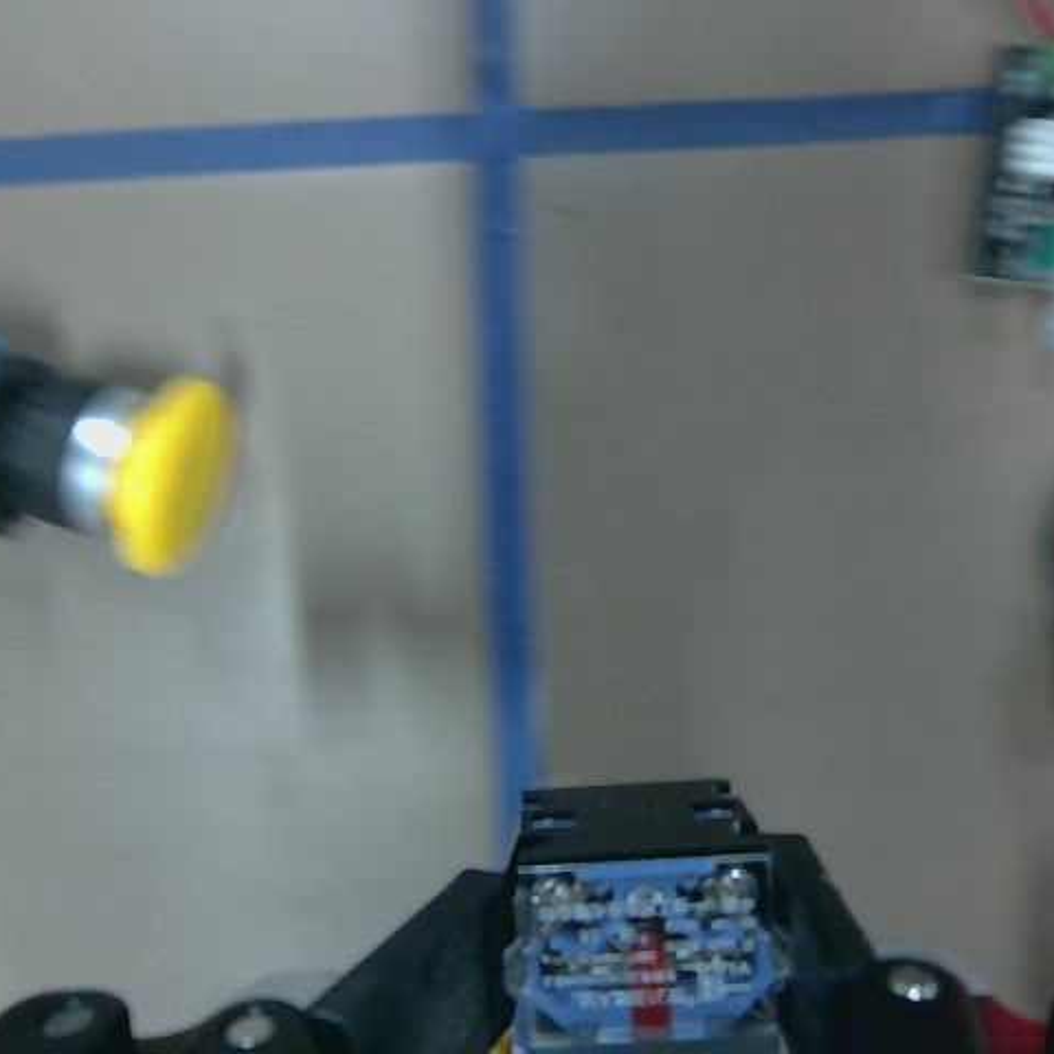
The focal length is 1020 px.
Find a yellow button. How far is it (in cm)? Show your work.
Pixel: (172, 477)
Opposite edges: (141, 570), (206, 383)
Size in the image = sqrt((206 - 141)^2 + (570 - 383)^2) = 198 px
Physical size: about 3.7 cm
Distance from the camera = focal length * physical size / size in the image = 1020 * 3.7 / 198 = 19.1 cm
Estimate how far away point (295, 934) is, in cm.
22.7
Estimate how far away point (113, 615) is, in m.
0.218
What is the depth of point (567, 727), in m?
0.229
